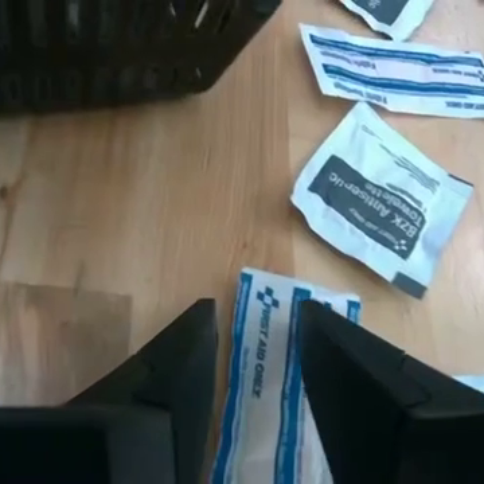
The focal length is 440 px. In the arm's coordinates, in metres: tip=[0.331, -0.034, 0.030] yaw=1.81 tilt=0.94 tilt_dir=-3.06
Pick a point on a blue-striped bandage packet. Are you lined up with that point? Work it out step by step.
Blue-striped bandage packet: at (264, 390)
Spot straight below the gripper: (253, 328)
Error right in the image ≈ 0.003 m
Error up in the image ≈ -0.015 m
Image right, in the arm's axes = (cos(yaw), sin(yaw)) = (cos(1.81), sin(1.81)) = (-0.237, 0.972)
Image up, in the arm's axes = (-sin(yaw), cos(yaw)) = (-0.972, -0.237)
Move = error right × image right + error up × image up = 0.003 × (-0.237, 0.972) + (-0.015) × (-0.972, -0.237) = (0.014, 0.006) m
New position = tip + move = (0.331, -0.034) + (0.014, 0.006) = (0.345, -0.028) m
Distance to move = √(0.014² + 0.006²) = 0.015 m
Lined up (within 0.02 m)? 0.015 < 0.02, so yes
